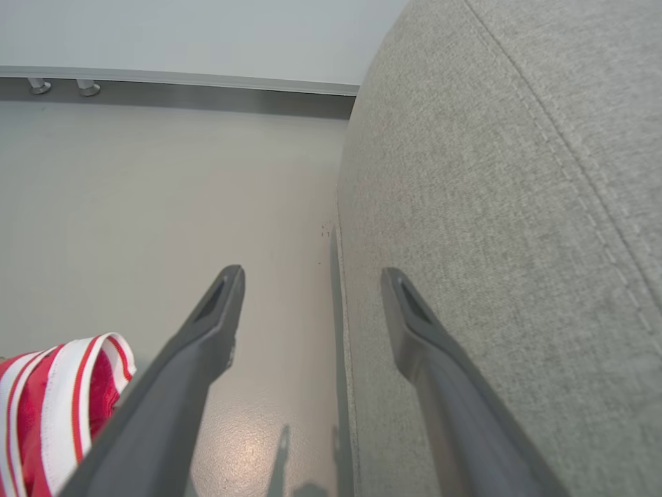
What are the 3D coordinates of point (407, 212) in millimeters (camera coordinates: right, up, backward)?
(39, 18, -180)

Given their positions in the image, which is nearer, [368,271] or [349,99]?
[368,271]

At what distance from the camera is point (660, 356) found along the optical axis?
0.090 meters

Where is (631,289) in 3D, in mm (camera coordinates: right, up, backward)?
(82, -11, -99)

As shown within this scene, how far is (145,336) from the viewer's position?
376mm

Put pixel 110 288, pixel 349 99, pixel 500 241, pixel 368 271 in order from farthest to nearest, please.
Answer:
pixel 349 99
pixel 110 288
pixel 368 271
pixel 500 241

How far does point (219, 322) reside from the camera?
0.082 meters

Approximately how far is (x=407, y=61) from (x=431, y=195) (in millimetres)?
105

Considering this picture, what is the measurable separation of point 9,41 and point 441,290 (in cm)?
70.7

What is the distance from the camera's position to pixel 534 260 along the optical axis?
118 mm

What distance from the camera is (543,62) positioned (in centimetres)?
14.9

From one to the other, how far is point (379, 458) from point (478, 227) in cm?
13.4

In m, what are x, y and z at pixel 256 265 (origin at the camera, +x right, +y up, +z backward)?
(-0.098, -0.023, -0.445)

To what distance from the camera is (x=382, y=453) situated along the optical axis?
185 millimetres

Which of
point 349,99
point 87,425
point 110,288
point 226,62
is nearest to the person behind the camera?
point 87,425

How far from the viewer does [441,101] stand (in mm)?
177

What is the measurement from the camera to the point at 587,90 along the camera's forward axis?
0.442ft

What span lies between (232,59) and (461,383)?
585 millimetres

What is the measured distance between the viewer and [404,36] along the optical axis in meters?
0.231

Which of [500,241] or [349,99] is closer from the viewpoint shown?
[500,241]

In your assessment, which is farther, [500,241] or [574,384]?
[500,241]

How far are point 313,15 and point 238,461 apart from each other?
1.856 ft

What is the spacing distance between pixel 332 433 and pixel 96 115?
0.627 metres
